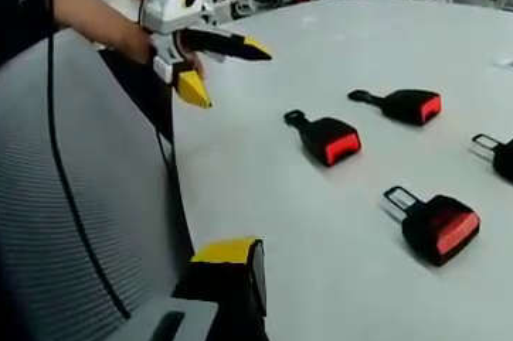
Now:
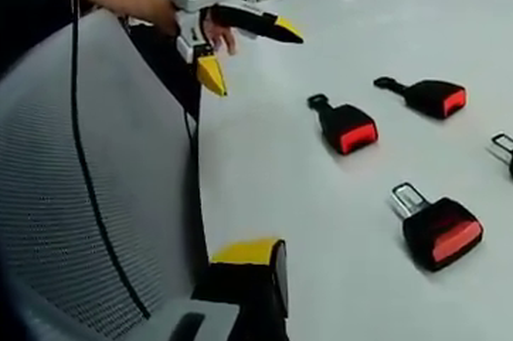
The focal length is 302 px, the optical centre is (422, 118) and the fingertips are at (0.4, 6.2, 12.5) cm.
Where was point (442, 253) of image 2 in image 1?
[446, 246]
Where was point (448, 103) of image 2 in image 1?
[425, 110]
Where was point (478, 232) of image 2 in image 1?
[475, 224]
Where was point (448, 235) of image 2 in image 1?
[449, 229]
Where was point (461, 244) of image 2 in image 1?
[461, 236]
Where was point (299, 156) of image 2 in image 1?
[283, 170]
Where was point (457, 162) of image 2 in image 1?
[440, 163]
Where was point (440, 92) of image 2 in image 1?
[416, 100]
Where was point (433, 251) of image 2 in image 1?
[437, 245]
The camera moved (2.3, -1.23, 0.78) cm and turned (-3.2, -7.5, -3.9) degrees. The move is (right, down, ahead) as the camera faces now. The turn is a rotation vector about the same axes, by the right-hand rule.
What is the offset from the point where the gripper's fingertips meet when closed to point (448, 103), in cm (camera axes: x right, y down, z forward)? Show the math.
In image 1: (425, 110)
Lens distortion: small
Corrected for the turn = (425, 110) rotated by (3.2, 7.5, 3.9) degrees = (466, 94)
Disparity in x = 466 − 448 = 18 px
Pixels from centre = 466 − 422 = 44 px
Depth = (focal length × move right − pixels from centre × move ahead) / disparity = (302 × 2.3 − 44 × 0.78) / 18 = (694.6 − 34.32) / 18 = 660.28 / 18 = 36.7 cm
Right of the camera = (x − centre x) × depth / focal length = (448 − 422) × 36.7 / 302 = 3.2 cm
Down from the camera = (y − centre y) × depth / focal length = (103 − 118) × 36.7 / 302 = -1.8 cm
Offset = (right, down, depth) − fingertips = (3.2, -1.8, 36.7) − (0.4, 6.2, 12.5) = (2.8, -8.0, 24.2) cm
Is that point where the fingertips would close? no
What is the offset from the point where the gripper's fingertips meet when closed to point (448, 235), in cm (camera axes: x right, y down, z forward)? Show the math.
In image 1: (449, 229)
Lens distortion: small
Corrected for the turn = (449, 229) rotated by (3.2, 7.5, 3.9) degrees = (481, 215)
Disparity in x = 481 − 448 = 33 px
Pixels from centre = 481 − 422 = 59 px
Depth = (focal length × move right − pixels from centre × move ahead) / disparity = (302 × 2.3 − 59 × 0.78) / 33 = (694.6 − 46.02) / 33 = 648.58 / 33 = 19.7 cm
Right of the camera ≈ 1.8 cm
Down from the camera ≈ 8.1 cm
Offset = (right, down, depth) − fingertips = (1.8, 8.1, 19.7) − (0.4, 6.2, 12.5) = (1.4, 1.9, 7.2) cm
Is that point where the fingertips would close? no
